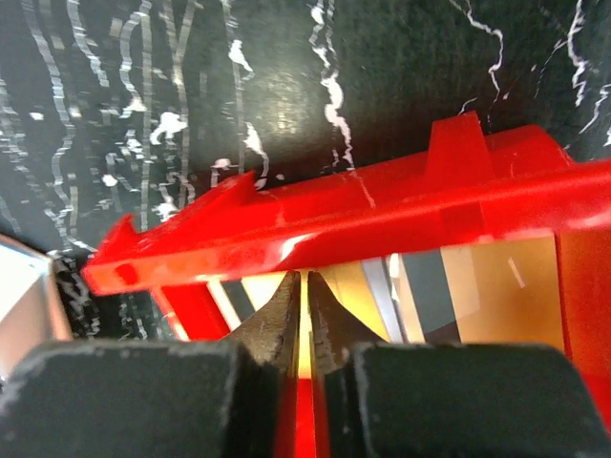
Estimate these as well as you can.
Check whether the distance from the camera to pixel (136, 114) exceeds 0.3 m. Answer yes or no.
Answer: No
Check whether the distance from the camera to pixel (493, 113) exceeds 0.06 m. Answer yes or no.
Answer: Yes
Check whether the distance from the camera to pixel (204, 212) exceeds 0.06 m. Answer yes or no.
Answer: Yes
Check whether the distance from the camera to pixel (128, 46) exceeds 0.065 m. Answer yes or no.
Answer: Yes
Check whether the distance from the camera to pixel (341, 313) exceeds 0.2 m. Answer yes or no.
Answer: No
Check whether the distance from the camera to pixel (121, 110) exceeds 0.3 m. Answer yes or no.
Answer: No
